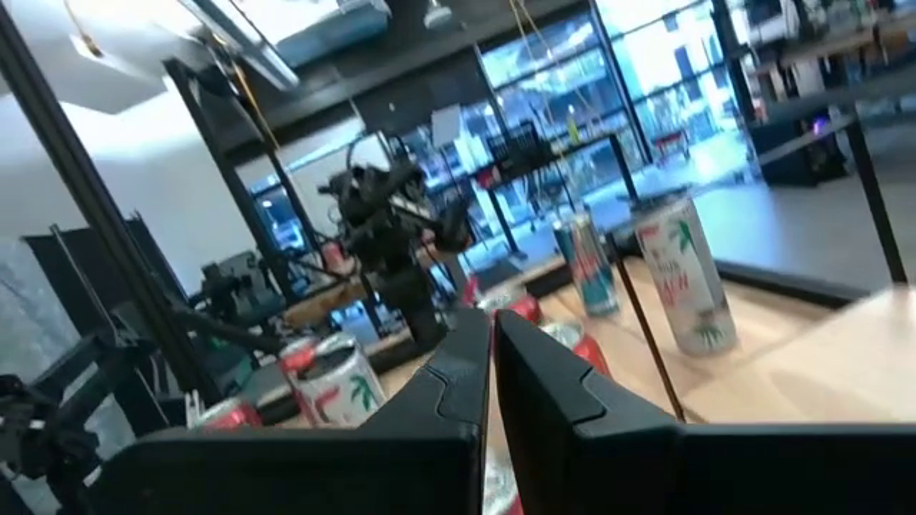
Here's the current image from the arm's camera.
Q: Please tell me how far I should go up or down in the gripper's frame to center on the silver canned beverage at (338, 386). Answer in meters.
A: down: 0.175 meters
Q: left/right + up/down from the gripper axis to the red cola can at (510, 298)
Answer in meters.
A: right: 0.041 meters / down: 0.144 meters
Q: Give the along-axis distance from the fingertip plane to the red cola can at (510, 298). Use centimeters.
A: about 31.6 centimeters
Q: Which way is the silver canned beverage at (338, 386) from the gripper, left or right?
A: left
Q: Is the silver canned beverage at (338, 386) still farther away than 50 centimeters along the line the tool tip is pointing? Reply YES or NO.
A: NO
